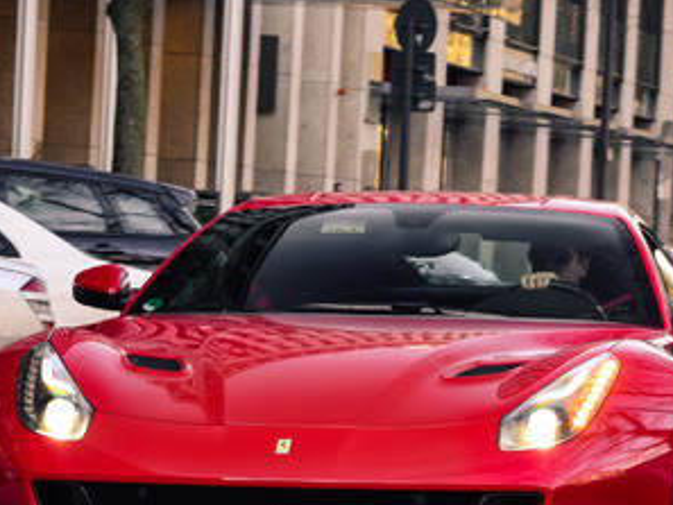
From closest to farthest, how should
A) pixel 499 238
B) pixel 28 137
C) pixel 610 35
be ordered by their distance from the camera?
pixel 499 238
pixel 28 137
pixel 610 35

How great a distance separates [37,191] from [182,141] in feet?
87.9

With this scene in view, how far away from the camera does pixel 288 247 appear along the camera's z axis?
880 centimetres

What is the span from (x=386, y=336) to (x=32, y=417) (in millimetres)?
1058

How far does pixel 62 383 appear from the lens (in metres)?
7.60

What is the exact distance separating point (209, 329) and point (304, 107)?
42425 mm

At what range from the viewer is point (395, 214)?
892 cm

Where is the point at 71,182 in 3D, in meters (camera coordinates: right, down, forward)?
(-1.74, -0.46, 18.36)

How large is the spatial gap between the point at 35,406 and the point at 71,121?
33.5m

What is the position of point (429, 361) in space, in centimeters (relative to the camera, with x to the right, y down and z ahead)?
(25, 30, 761)

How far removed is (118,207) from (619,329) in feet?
34.6

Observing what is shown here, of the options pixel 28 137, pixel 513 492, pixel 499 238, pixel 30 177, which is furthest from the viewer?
pixel 28 137

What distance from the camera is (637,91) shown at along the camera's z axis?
73172mm

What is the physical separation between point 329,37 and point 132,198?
3176 centimetres

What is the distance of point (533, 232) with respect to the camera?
345 inches

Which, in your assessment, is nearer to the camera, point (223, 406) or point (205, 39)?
point (223, 406)

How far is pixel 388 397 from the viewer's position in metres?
7.40

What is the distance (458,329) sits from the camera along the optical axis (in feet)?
26.5

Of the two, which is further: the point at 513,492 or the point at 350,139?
the point at 350,139

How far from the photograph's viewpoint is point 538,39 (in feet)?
206

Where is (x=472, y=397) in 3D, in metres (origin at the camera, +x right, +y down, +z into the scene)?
(0.36, 0.38, 7.39)

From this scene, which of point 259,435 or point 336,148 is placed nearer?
point 259,435

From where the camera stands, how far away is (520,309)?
8.41 m
